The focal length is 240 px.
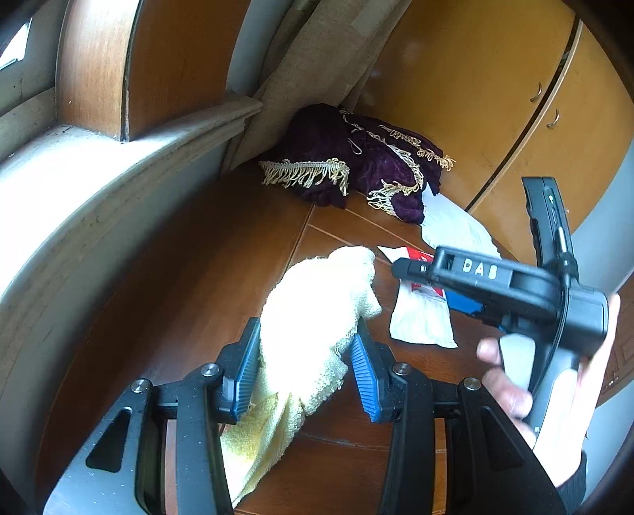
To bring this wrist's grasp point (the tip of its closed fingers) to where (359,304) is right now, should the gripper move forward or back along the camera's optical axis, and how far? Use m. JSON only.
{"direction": "back", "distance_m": 0.023}

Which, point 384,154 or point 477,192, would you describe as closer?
point 384,154

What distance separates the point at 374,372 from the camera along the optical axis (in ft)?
0.244

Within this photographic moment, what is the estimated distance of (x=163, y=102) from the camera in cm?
10.3

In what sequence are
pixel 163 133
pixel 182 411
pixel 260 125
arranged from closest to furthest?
pixel 182 411 → pixel 163 133 → pixel 260 125

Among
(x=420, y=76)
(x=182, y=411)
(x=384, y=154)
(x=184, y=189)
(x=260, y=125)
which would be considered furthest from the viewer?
(x=420, y=76)

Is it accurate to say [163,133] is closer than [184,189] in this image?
Yes

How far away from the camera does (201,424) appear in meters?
0.050

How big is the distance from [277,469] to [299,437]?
26 millimetres

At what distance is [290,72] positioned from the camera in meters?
0.193

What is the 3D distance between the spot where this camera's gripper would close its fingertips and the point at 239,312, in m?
0.057

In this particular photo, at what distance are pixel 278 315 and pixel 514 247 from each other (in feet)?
2.657

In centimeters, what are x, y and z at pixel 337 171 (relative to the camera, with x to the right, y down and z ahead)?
(3.6, -9.8, 25.7)

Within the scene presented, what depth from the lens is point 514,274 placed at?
0.094 metres

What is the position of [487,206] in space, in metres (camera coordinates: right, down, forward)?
(0.488, -0.141, 0.509)

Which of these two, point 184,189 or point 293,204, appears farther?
point 293,204

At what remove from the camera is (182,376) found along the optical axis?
0.400ft

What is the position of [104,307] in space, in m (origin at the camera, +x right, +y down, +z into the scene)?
(-0.137, 0.032, 0.123)

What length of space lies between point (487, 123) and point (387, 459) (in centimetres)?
64.1

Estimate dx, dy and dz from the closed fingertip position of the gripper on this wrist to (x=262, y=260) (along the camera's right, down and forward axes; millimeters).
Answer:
(-36, -35, 71)

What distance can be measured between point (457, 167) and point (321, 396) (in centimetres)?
60.8

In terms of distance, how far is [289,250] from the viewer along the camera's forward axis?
220 mm

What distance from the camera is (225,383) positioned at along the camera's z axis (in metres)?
0.071

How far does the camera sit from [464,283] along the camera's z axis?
11.7 centimetres

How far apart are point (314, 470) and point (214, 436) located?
106 millimetres

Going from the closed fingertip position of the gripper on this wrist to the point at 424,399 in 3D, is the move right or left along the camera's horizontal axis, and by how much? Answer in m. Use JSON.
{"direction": "right", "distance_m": 0.036}

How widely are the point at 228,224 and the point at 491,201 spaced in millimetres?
644
